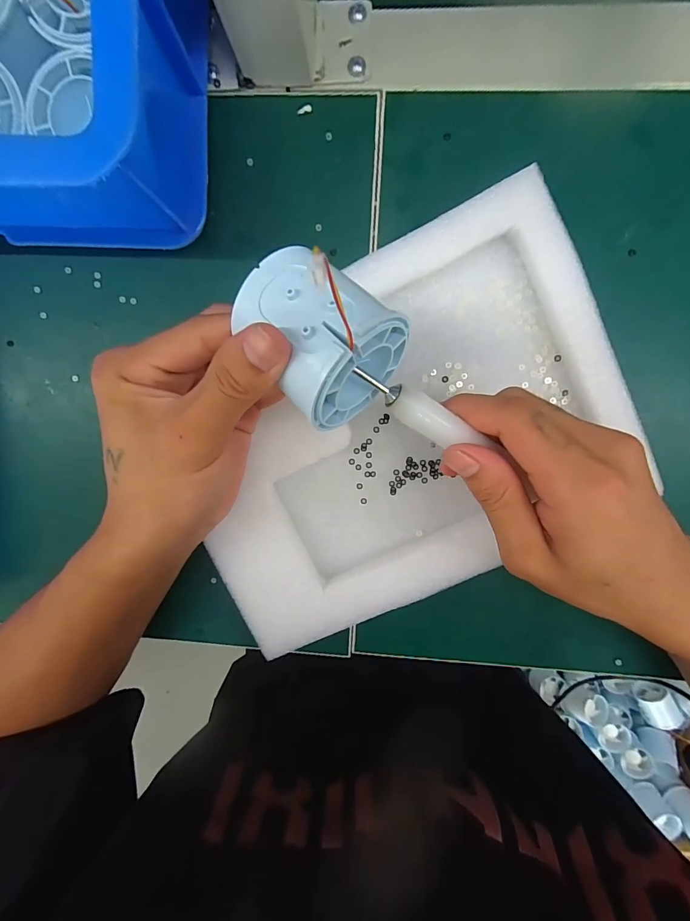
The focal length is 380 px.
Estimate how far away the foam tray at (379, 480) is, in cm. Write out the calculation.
Edge pixels: (206, 546), (615, 352)
Physical span ~ 27.1 cm
Span in pixels = sqrt((615 - 206)**2 + (546 - 352)**2) = 453 px
Distance = focal length * physical span / span in pixels = 380 * 27.1 / 453 = 22.7 cm
